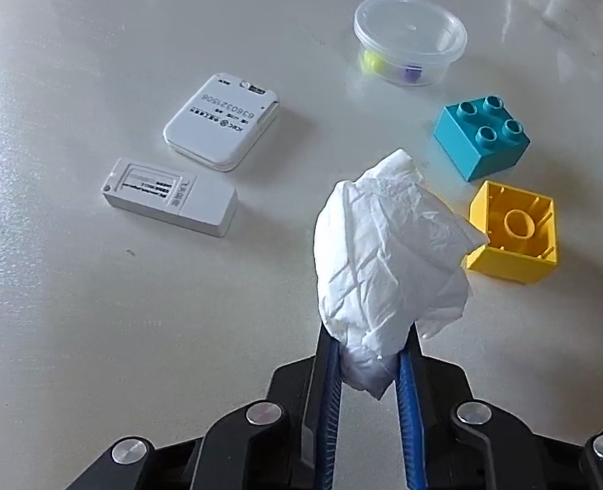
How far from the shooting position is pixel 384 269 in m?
0.104

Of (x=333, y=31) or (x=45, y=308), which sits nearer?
(x=45, y=308)

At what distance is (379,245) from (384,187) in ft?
0.057

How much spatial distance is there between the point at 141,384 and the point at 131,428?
0.017m

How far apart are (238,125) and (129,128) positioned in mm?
57

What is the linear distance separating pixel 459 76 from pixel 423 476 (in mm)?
215

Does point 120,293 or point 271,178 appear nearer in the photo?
point 120,293

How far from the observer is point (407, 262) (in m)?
0.105

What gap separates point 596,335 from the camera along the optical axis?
154 millimetres

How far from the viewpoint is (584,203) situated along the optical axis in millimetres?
185

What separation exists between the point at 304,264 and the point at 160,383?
0.071m

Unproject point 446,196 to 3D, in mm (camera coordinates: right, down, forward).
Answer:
(63, -21, 184)

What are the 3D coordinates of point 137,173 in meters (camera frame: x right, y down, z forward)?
(-0.070, -0.029, 0.175)

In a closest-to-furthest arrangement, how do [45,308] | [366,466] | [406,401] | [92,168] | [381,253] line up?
[406,401], [381,253], [366,466], [45,308], [92,168]

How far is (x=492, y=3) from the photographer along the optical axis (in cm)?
26.2

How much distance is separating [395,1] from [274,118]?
0.331 feet

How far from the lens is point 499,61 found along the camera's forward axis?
0.754ft

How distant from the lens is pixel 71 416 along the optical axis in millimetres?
139

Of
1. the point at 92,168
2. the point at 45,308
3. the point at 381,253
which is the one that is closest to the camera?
the point at 381,253

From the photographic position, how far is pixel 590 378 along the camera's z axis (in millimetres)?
146

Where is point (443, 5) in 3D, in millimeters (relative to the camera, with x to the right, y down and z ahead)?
(92, -163, 255)

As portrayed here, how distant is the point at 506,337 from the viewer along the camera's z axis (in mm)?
155

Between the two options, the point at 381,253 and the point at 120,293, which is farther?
the point at 120,293
